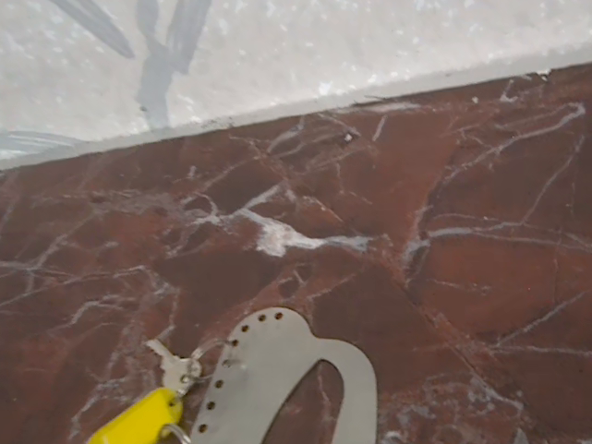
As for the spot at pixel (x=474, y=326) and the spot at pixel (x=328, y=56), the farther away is the spot at pixel (x=328, y=56).
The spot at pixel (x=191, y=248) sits 362 mm from the camera.
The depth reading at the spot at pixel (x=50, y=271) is 387 mm.
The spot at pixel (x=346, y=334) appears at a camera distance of 293 mm.
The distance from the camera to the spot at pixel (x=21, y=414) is 325 mm.
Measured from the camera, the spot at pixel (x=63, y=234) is 408 mm away.
